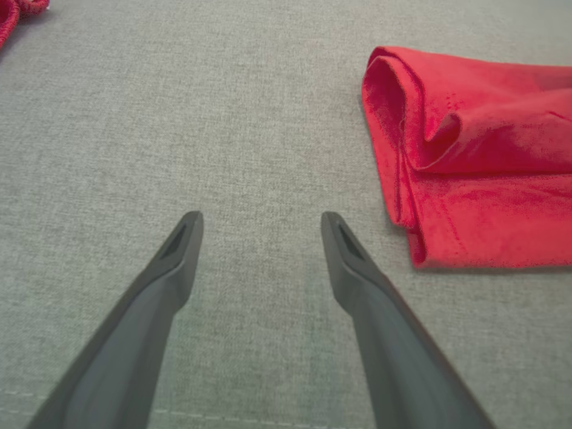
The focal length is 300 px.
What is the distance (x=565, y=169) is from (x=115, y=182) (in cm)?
21.0

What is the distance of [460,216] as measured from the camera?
0.139 metres

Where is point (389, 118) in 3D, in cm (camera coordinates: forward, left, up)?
(15.9, -5.3, 5.0)

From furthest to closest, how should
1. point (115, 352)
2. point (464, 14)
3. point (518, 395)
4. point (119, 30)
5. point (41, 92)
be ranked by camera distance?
1. point (464, 14)
2. point (119, 30)
3. point (41, 92)
4. point (518, 395)
5. point (115, 352)

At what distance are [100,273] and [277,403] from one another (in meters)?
0.081

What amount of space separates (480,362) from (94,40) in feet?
0.869

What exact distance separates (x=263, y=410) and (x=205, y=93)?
0.151 m

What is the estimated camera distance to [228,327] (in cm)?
10.8

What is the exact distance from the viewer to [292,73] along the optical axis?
178mm

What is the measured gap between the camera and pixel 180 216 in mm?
124

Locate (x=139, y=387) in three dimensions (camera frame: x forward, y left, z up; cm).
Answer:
(6.0, 3.1, -3.7)

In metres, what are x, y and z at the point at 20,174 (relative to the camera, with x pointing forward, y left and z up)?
(0.122, 0.122, 0.018)

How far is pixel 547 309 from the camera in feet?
0.421

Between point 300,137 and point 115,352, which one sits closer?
point 115,352

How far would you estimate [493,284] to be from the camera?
130 mm

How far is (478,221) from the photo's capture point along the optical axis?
13.9cm

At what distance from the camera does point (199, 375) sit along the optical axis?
0.330 feet

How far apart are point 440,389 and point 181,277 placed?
64mm

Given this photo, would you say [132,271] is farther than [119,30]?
No

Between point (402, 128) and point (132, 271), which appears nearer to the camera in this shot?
point (132, 271)

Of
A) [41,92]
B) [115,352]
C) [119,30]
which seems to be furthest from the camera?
[119,30]

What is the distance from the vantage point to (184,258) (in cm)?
8.2

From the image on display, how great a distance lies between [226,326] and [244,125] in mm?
97
